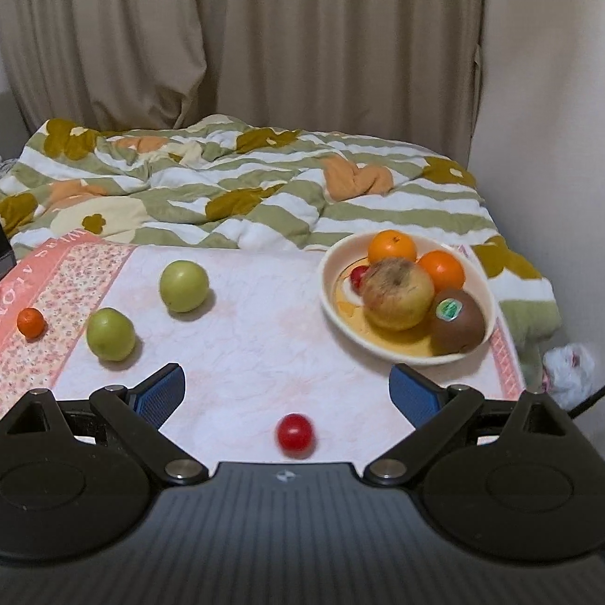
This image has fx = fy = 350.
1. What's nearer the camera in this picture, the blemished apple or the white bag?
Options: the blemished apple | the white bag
the blemished apple
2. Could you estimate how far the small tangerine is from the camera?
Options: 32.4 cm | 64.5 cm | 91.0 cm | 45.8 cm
32.4 cm
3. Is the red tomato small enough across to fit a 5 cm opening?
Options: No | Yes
Yes
